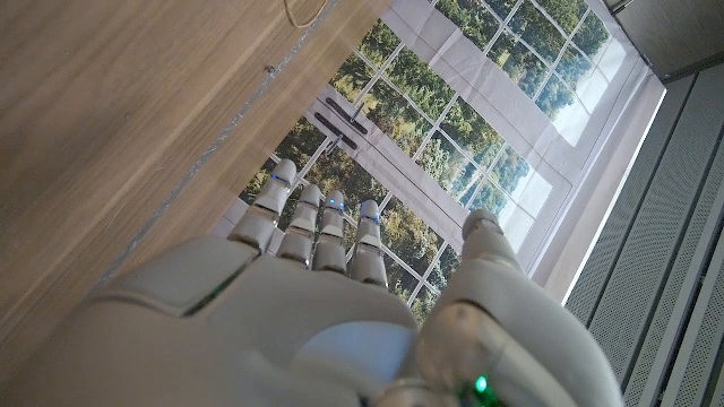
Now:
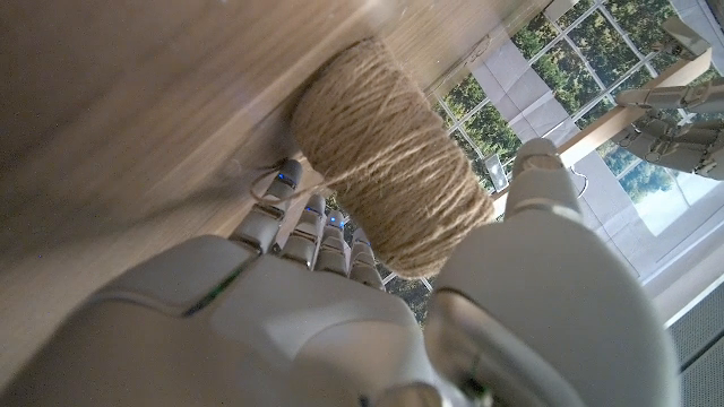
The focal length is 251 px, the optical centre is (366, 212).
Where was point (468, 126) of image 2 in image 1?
[390, 73]
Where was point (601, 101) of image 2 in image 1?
[502, 33]
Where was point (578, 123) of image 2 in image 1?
[489, 56]
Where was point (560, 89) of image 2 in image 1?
[466, 26]
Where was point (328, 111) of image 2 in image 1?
out of view
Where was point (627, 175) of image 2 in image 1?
[540, 97]
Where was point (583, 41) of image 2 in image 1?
out of view
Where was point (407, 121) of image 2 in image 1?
out of view
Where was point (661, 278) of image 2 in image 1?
[588, 183]
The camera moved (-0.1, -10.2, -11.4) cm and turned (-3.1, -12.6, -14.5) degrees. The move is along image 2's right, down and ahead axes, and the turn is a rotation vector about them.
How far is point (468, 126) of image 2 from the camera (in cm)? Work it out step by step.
In image 1: (390, 73)
Lens distortion: small, but non-square pixels can throw off triangulation
Depth by eye ≈ 73.0 cm
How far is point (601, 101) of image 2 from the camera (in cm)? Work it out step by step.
In image 1: (502, 33)
Lens distortion: small, but non-square pixels can throw off triangulation
Depth by eye ≈ 73.3 cm
